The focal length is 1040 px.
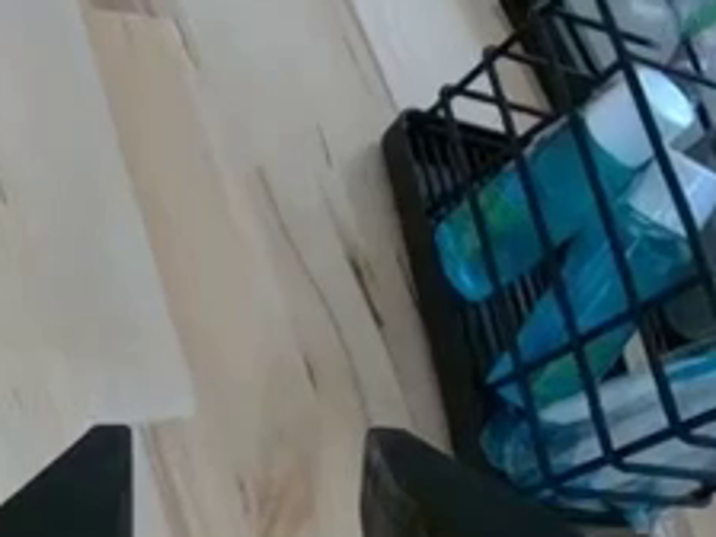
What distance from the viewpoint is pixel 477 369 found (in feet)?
1.173

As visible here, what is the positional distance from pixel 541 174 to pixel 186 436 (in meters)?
0.141

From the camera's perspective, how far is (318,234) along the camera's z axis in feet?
1.185

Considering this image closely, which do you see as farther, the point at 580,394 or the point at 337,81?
the point at 337,81

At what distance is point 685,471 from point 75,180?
0.198 metres

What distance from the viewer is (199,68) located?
0.366m

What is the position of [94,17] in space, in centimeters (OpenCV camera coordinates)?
(-9.0, -8.6, 34.6)

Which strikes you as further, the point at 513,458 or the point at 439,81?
the point at 439,81

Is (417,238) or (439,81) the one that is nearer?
(417,238)

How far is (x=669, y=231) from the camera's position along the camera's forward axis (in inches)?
12.89

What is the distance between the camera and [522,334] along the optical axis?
0.343 m

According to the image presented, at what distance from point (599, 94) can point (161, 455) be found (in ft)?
0.555

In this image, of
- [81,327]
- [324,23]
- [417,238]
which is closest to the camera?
[81,327]

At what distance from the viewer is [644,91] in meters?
0.316

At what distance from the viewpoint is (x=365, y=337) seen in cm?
35.2

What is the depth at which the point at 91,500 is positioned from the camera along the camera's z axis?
82mm

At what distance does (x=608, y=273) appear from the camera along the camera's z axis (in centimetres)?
32.7

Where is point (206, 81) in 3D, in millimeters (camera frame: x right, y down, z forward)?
(-54, -66, 365)

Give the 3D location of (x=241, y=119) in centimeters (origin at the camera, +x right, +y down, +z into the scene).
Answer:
(-4.2, -5.2, 36.6)

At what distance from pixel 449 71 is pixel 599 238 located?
14.7 cm

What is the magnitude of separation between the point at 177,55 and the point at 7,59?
2.60 inches

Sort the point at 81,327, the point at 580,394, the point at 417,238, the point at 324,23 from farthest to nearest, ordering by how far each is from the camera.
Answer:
1. the point at 324,23
2. the point at 417,238
3. the point at 580,394
4. the point at 81,327

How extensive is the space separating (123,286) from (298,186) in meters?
0.088
